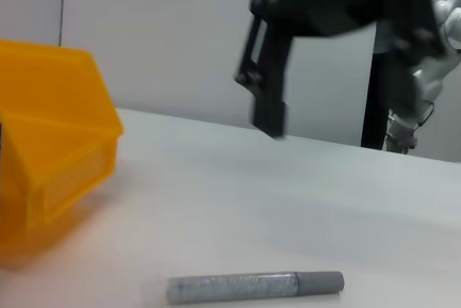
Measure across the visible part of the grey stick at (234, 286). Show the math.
Actual size ≈ 11.6 cm
Endpoints: (167, 291), (343, 280)
Size in the image = sqrt((343 - 167)^2 + (291 - 280)^2) = 176 px
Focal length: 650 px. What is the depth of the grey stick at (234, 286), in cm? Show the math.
Depth = focal length * actual size / size in the image = 650 * 11.6 / 176 = 42.8 cm
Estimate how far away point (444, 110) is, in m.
2.320
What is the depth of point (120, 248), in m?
0.453
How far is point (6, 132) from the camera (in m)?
0.386
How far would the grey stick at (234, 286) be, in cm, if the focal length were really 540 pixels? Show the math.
Depth = focal length * actual size / size in the image = 540 * 11.6 / 176 = 35.6 cm
